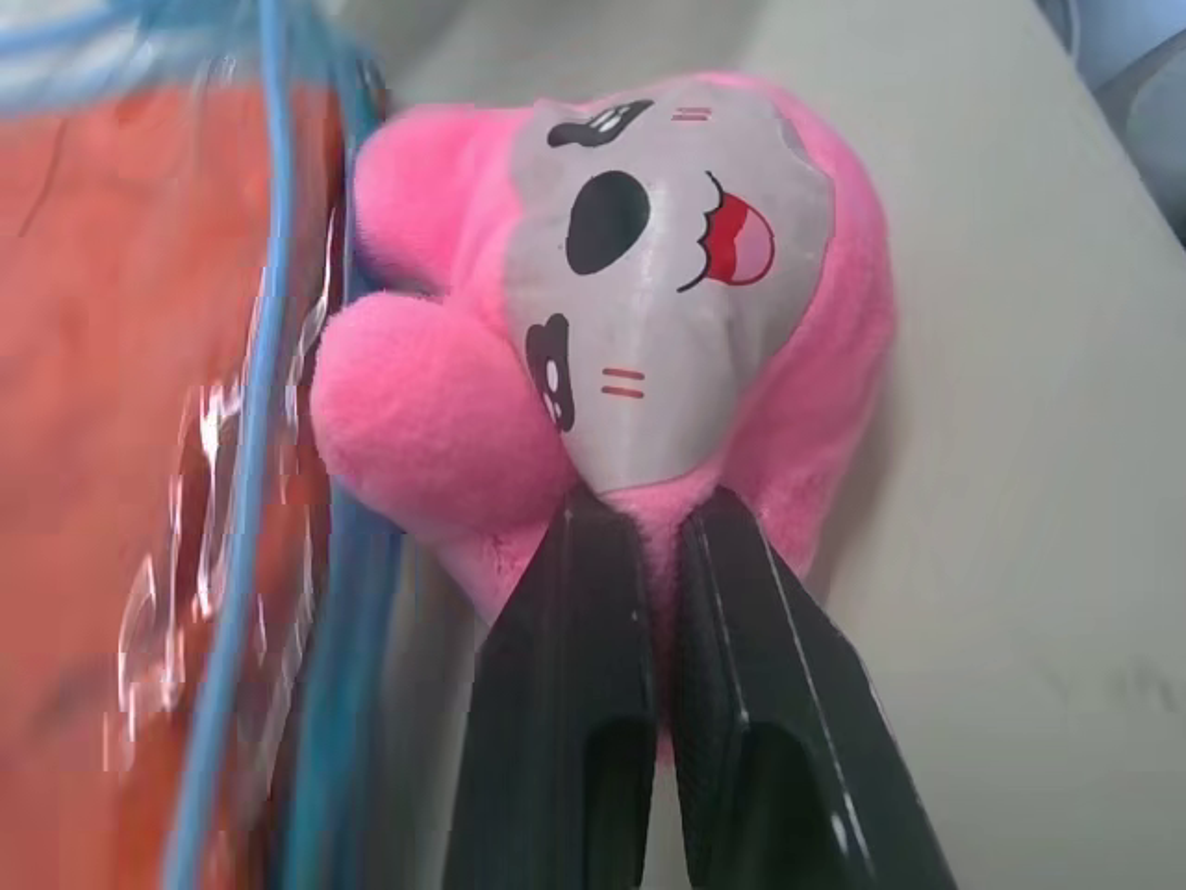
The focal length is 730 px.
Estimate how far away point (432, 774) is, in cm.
11.9
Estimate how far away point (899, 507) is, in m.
0.128
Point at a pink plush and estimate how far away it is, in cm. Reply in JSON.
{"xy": [656, 323], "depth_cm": 8.7}
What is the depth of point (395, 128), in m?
0.131
